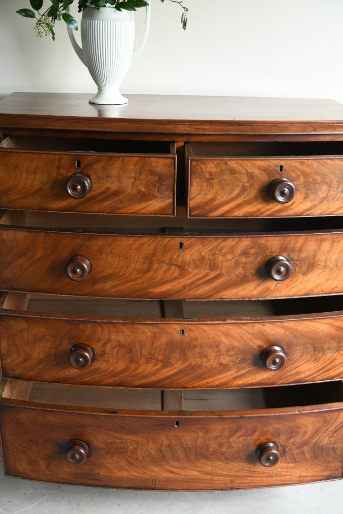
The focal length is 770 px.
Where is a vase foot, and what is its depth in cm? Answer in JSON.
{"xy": [108, 97], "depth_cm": 245.0}
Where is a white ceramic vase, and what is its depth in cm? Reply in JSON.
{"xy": [108, 49], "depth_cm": 234.8}
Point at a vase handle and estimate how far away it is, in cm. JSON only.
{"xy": [75, 42], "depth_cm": 240.1}
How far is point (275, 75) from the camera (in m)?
2.856
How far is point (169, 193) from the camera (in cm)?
220.1
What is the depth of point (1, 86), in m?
2.825
